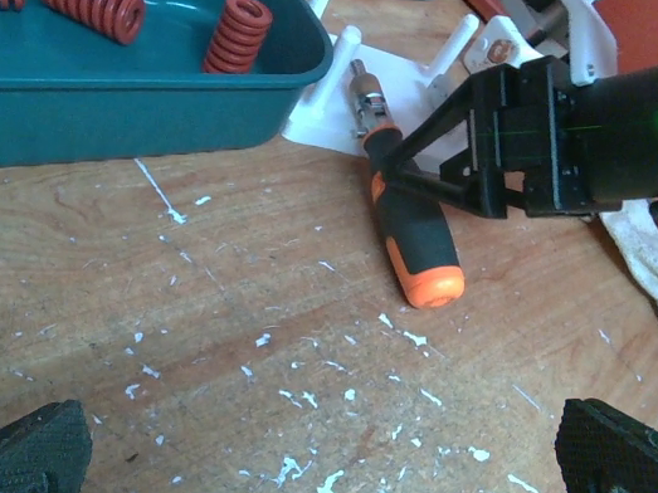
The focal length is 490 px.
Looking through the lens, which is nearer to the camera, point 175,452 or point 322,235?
point 175,452

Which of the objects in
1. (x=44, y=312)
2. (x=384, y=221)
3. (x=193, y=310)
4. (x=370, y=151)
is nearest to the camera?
(x=44, y=312)

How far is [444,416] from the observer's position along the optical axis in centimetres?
25.2

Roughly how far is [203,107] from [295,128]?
0.289 feet

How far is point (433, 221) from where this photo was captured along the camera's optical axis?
0.918 feet

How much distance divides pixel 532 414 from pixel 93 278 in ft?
0.80

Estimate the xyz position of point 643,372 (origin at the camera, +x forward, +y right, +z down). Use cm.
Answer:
(34.2, 21.9, 8.8)

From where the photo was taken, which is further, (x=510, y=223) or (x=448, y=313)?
(x=510, y=223)

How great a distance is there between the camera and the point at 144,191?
25.2 centimetres

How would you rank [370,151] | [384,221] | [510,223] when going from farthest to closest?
[510,223] > [370,151] > [384,221]

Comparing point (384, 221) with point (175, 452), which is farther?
point (384, 221)

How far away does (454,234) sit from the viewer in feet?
1.12

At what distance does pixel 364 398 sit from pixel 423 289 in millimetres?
68

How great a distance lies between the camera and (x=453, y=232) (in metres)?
0.34

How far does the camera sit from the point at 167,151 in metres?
0.26

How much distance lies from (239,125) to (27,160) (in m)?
0.11

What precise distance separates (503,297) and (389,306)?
9.3cm

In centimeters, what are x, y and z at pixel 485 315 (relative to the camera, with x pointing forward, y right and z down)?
(30.8, 9.7, 4.3)

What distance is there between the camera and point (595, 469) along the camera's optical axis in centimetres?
8.2

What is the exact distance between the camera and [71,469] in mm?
89

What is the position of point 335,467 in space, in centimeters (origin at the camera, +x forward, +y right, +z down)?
(21.3, 0.3, 9.6)

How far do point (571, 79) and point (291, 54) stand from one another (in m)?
0.17

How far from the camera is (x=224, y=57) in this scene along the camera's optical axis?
30.2cm
